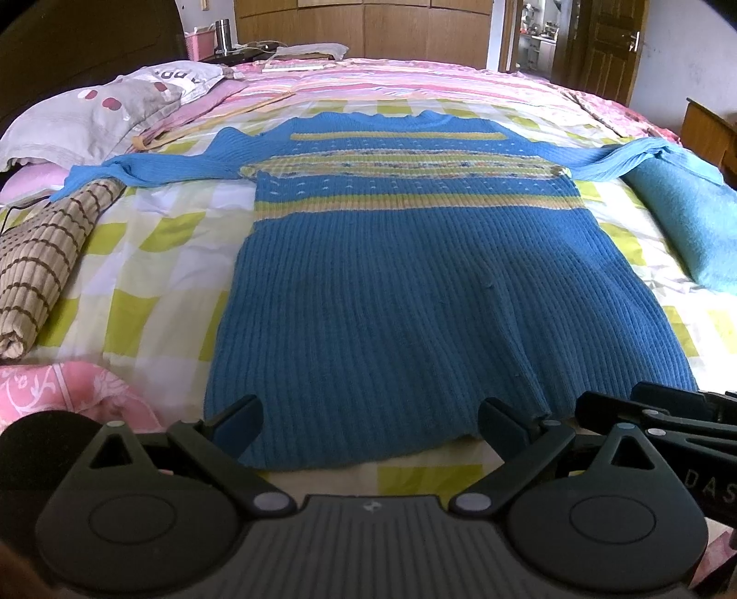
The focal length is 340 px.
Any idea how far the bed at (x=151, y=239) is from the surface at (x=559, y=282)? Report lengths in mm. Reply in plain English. Between the bed at (x=151, y=239) and the surface at (x=559, y=282), the distance is 356 millimetres.
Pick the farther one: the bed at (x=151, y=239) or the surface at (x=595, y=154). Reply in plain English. Between the surface at (x=595, y=154) and the bed at (x=151, y=239), the one that lies farther from the camera is the surface at (x=595, y=154).
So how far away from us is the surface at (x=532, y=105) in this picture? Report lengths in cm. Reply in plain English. The surface at (x=532, y=105) lies at roughly 64.5 centimetres from the camera.
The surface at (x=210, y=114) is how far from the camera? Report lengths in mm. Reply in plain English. The surface at (x=210, y=114) appears at a camera distance of 603 millimetres.
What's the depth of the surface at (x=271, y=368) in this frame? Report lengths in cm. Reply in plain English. The camera sees the surface at (x=271, y=368) at a depth of 18.2 centimetres.
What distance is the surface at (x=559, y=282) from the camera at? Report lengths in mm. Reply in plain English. From where the picture was taken, the surface at (x=559, y=282) is about 228 millimetres away.
